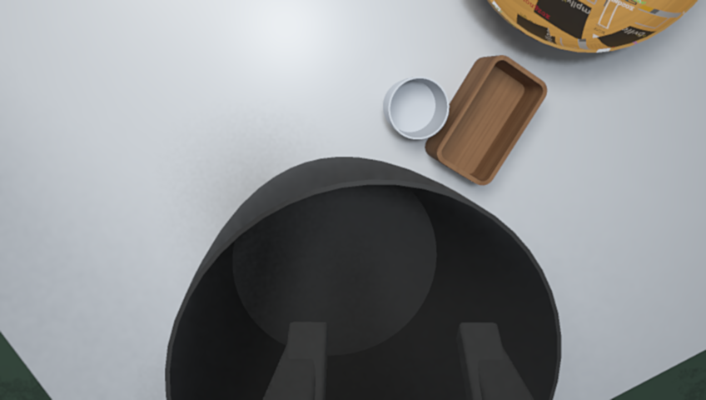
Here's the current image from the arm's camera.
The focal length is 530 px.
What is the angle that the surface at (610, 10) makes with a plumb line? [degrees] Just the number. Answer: 52
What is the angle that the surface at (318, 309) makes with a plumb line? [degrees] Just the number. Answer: 90
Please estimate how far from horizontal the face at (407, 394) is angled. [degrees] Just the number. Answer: 83
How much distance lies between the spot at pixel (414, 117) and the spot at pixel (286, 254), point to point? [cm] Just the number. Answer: 14
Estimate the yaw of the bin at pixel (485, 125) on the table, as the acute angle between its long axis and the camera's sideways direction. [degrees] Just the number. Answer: 59
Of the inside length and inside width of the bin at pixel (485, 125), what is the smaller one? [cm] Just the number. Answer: 4
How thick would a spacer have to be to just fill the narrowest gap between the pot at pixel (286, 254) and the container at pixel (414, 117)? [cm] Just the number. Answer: 2
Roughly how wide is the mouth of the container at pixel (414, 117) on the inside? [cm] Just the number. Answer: 4
